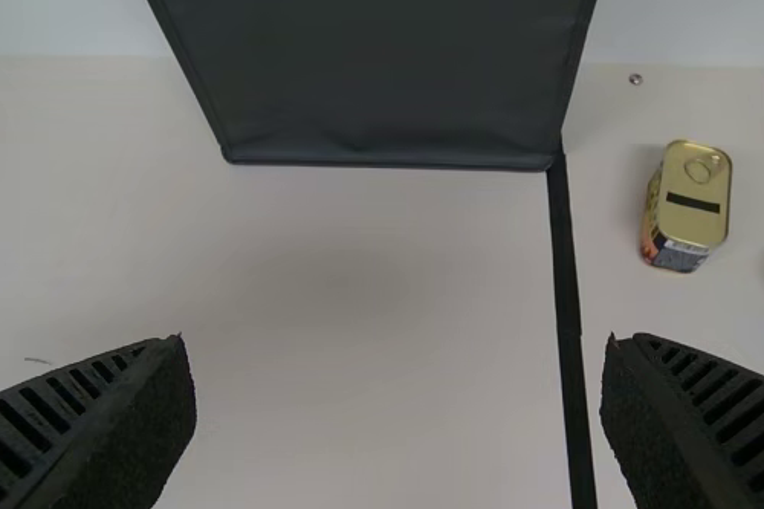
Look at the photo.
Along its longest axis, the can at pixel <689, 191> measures 0.107 meters.
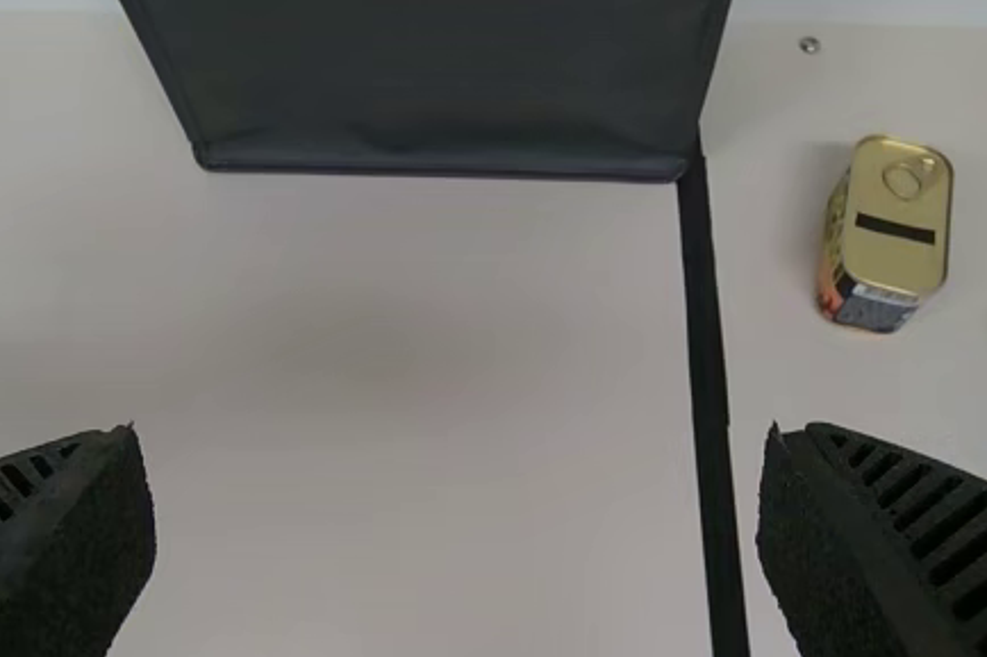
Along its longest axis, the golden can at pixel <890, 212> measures 0.108 meters.
